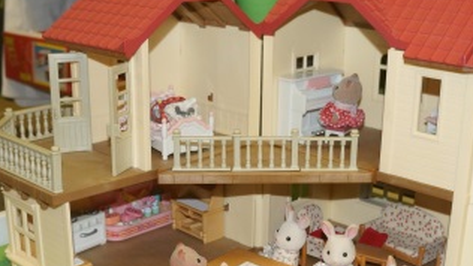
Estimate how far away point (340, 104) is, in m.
0.614
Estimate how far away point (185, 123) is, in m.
0.586
